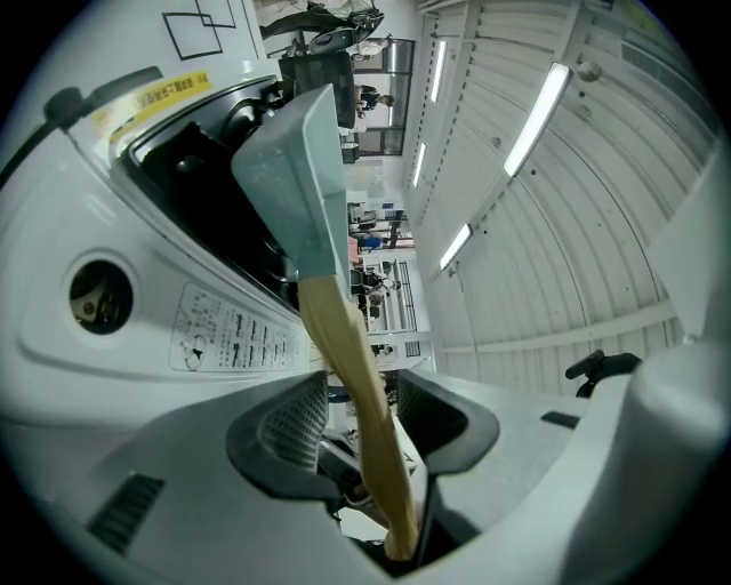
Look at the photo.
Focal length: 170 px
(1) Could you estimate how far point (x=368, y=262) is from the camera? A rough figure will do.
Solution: Roughly 4.2 m
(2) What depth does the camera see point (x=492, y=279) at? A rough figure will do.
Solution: Roughly 2.3 m
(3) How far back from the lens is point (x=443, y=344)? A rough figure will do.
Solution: Roughly 3.8 m
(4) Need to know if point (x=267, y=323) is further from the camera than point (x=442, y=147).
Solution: No
